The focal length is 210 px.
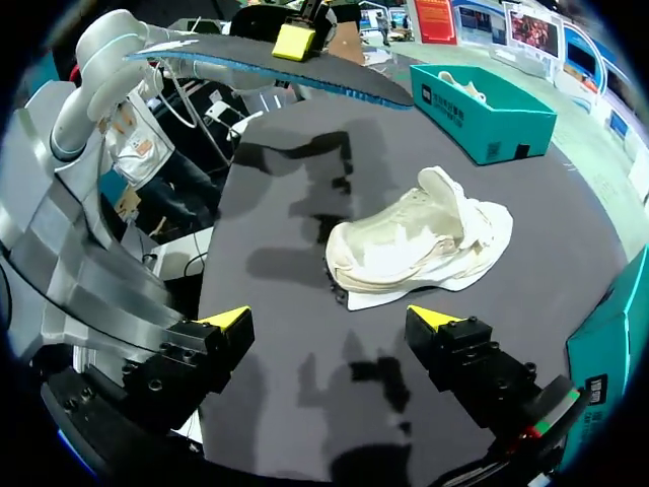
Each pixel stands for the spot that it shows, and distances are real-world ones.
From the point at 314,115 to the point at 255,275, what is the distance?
58.2 centimetres

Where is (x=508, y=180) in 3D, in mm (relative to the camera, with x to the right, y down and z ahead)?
(385, -114, 332)

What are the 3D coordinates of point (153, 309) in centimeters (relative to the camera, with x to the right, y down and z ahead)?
(-51.4, 22.5, 44.3)

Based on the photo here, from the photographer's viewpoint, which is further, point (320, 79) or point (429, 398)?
point (429, 398)

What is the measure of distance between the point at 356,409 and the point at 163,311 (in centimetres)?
60.6

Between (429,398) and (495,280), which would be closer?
(429,398)

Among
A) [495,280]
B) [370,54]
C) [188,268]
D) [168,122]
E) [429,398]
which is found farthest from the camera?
[370,54]

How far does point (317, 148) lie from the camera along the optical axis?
0.530 metres

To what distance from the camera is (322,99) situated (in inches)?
29.48

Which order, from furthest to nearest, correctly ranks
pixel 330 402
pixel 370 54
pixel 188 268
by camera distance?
pixel 370 54 → pixel 188 268 → pixel 330 402

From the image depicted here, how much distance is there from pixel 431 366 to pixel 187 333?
105mm

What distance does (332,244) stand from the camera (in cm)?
22.4

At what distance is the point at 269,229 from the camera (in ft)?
1.329

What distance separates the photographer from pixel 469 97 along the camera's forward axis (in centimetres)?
30.5

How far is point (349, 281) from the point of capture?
23.5 centimetres

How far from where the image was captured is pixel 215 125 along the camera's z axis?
5.296ft

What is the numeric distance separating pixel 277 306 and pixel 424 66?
29.80 inches

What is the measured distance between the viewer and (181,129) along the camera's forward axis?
4.761ft

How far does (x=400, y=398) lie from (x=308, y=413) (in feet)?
0.393

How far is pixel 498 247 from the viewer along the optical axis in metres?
0.234

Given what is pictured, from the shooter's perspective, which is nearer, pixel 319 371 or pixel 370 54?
pixel 319 371

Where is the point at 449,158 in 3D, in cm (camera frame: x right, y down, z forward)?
(26.8, -16.5, 40.4)

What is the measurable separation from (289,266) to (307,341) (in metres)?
0.128
